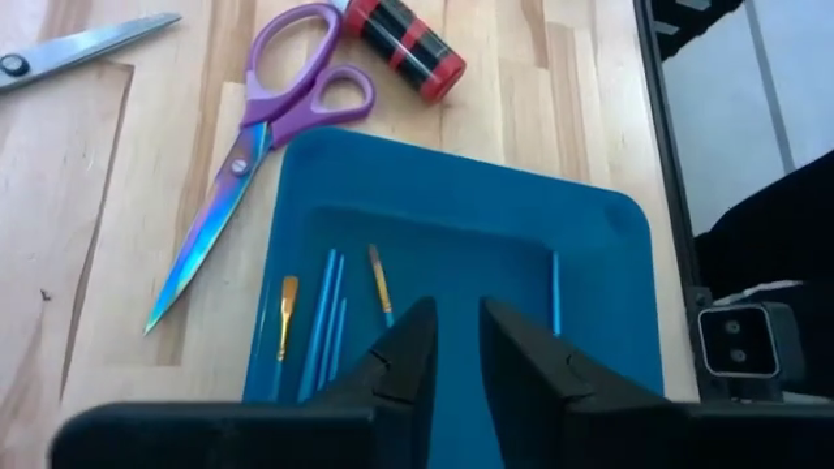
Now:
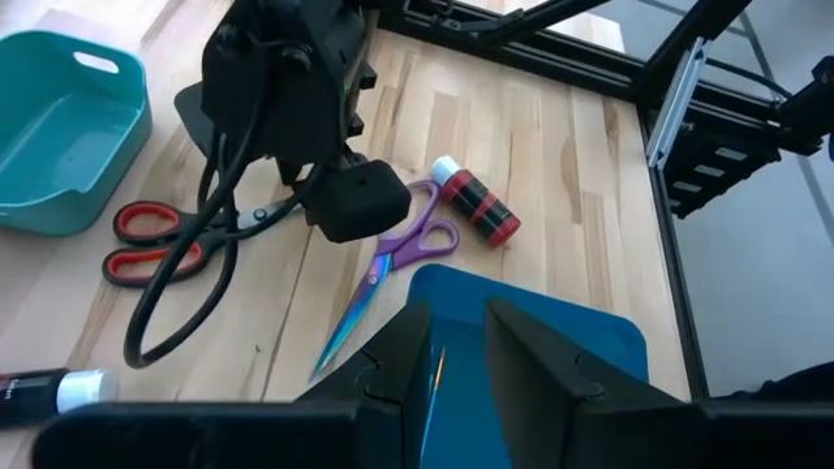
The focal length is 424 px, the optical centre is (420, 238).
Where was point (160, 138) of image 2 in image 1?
out of view
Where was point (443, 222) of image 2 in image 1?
[349, 69]
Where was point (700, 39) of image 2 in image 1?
out of view
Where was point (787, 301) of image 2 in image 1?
[723, 163]
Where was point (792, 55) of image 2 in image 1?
out of view
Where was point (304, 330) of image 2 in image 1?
[130, 255]
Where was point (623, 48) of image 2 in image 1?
out of view
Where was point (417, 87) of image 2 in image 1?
out of view
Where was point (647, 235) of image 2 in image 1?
[629, 81]
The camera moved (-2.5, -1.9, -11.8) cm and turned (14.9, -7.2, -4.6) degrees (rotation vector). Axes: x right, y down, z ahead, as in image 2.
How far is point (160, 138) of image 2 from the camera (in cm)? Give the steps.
Same point in image 1: out of view, so can't triangulate
Estimated depth ~ 37.6 cm
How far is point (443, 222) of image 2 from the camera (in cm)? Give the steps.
Same point in image 1: (349, 69)
Lens distortion: small
Without the rotation = (349, 69) rotated by (-14.9, 7.2, 4.6) degrees = (414, 186)
Shift in y = 186 - 222 = -36 px
Pixels from centre = 186 - 238 = -52 px
Depth = (focal length * move down - pixels from centre * move ahead) / shift = (424 * (-1.9) - (-52) * (-11.8)) / (-36) = (-805.6 - 613.6) / (-36) = -1419.2 / (-36) = 39.4 cm
